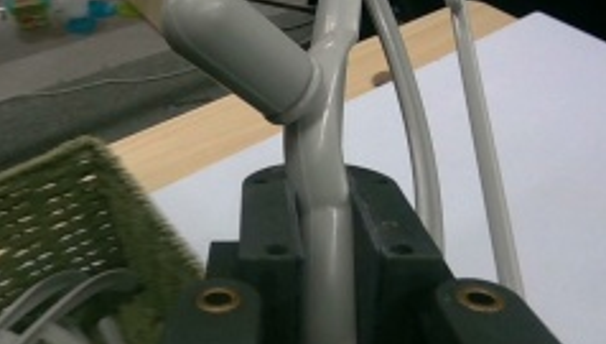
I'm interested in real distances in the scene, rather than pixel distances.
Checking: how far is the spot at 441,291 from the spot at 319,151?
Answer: ~3.1 cm
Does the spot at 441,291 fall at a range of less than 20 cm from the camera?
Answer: yes
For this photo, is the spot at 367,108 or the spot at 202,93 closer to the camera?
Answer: The spot at 367,108, I think.
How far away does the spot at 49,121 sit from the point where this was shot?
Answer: Roughly 158.0 cm from the viewpoint.
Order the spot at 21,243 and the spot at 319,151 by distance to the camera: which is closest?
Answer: The spot at 319,151 is nearer the lens.
